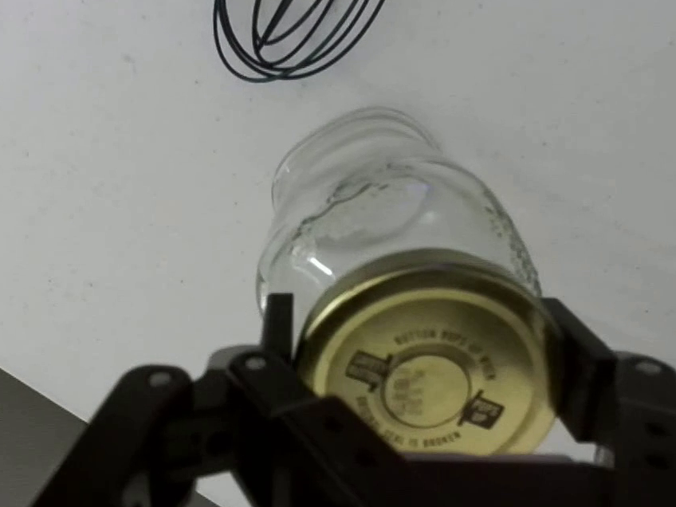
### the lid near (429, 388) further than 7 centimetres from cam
Yes.

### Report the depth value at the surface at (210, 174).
Approximately 30.4 centimetres.

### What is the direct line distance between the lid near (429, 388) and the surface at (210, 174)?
Approximately 19.8 centimetres.

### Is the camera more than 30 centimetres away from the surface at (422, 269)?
No.

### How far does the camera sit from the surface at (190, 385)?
Approximately 11.1 centimetres.

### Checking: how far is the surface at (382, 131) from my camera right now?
Approximately 28.6 centimetres.

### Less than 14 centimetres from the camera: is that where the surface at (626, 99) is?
No.

